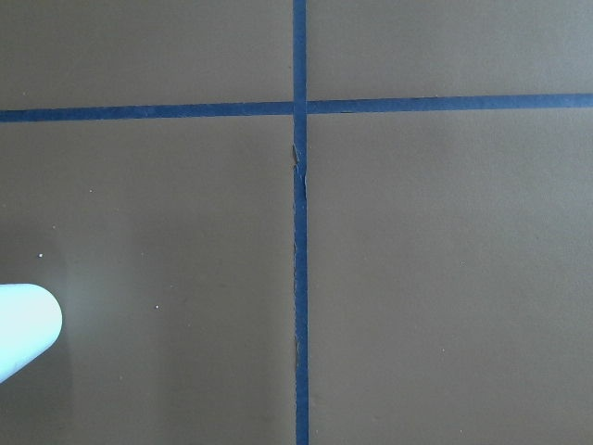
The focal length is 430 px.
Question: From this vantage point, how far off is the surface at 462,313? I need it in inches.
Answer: 13in

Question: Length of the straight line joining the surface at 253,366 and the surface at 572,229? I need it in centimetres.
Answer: 27cm

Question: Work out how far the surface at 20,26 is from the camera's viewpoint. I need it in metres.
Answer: 0.34m

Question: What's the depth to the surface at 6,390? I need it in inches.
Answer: 14in

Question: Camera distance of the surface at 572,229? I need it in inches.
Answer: 13in

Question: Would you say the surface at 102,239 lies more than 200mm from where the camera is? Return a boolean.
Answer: true

